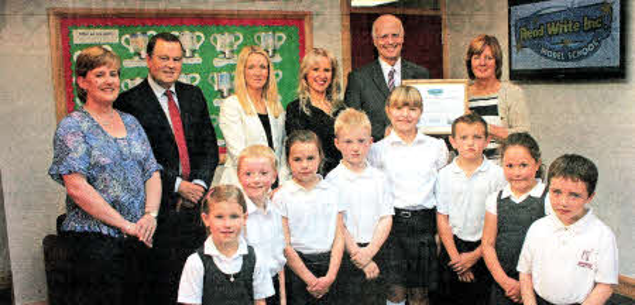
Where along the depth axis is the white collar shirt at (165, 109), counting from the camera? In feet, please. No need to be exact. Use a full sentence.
The white collar shirt at (165, 109) appears at a camera distance of 14 ft.
